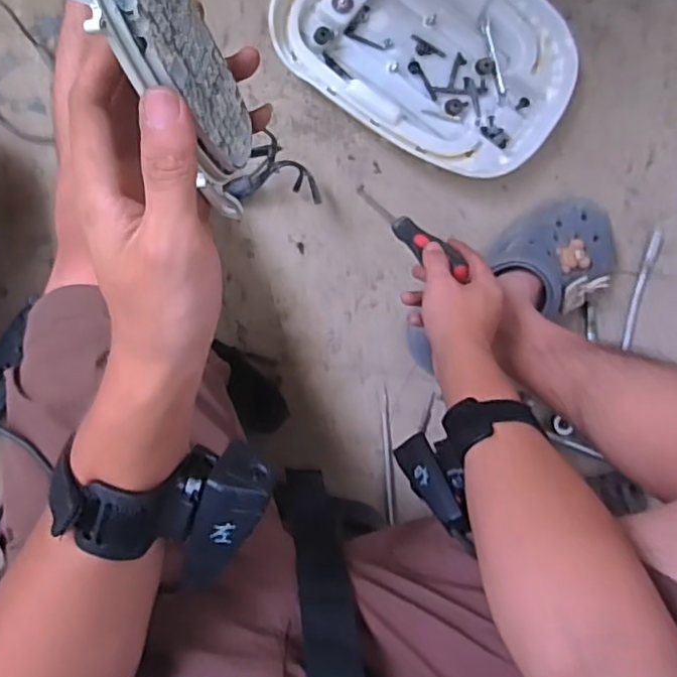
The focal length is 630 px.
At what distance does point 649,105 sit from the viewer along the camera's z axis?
824 millimetres

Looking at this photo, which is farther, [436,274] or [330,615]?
[436,274]

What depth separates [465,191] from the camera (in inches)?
30.37

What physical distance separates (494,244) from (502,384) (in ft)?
1.002

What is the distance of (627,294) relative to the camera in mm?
814

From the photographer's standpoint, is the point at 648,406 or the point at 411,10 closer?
the point at 648,406

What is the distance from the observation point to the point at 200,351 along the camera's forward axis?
10.11 inches

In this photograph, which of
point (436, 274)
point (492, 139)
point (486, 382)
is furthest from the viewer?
point (492, 139)

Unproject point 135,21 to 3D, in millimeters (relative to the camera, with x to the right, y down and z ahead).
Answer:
(-70, -110, 194)

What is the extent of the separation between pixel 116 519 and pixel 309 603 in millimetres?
173

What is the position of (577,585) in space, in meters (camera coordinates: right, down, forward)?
(0.116, 0.119, 0.372)

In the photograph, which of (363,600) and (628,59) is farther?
(628,59)

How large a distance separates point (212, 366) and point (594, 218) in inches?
18.69

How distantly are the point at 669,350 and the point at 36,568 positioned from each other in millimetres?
771

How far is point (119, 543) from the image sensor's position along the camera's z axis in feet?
0.959

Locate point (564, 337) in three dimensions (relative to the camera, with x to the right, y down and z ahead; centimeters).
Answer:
(19.4, -0.8, 60.5)

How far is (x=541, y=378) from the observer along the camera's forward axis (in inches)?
23.73

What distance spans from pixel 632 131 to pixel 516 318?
34.7 centimetres

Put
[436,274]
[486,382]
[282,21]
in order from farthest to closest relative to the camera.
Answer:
[282,21] → [436,274] → [486,382]

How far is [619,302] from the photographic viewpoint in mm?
813

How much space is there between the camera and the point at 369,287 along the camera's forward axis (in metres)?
0.747

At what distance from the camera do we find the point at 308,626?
406mm

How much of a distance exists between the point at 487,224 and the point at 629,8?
1.152 ft
